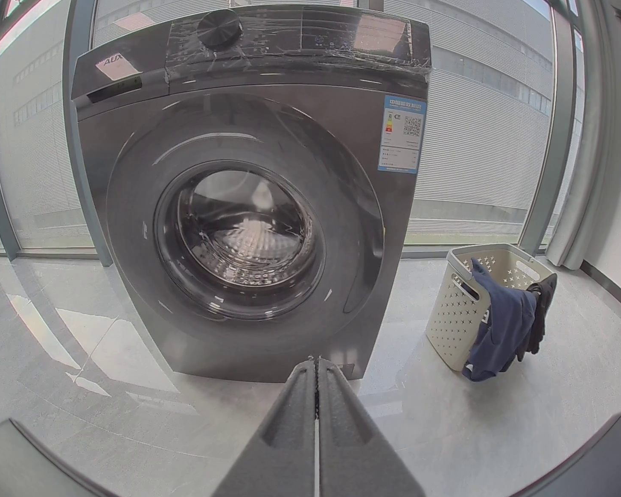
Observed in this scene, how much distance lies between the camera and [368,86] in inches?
9.89

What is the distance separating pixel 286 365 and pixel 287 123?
543 millimetres

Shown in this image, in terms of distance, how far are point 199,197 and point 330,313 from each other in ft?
1.004

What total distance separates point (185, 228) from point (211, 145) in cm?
18.6

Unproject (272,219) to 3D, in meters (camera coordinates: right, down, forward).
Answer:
(-0.064, -0.049, 0.371)

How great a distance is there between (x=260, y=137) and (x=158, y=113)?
0.504 feet

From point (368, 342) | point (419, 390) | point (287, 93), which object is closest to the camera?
point (287, 93)

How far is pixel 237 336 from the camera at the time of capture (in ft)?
1.400

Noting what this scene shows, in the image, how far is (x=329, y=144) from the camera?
0.836ft

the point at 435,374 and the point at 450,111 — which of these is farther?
the point at 450,111

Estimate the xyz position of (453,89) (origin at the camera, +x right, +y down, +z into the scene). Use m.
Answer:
(0.750, -0.835, 0.878)

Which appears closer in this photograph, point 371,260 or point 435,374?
point 371,260

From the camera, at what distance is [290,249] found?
15.66 inches

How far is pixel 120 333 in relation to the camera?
681mm

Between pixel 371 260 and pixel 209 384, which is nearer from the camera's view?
pixel 371 260

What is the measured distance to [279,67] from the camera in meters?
0.234

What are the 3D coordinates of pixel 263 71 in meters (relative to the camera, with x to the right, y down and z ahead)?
(-0.061, -0.229, 0.236)

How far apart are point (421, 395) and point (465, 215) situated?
1.156m

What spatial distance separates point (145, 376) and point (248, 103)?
31.95 inches

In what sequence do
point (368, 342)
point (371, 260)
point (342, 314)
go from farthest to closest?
point (368, 342) > point (342, 314) > point (371, 260)

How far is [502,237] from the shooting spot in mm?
1351

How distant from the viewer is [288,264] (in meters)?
0.413

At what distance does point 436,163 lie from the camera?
107.7cm
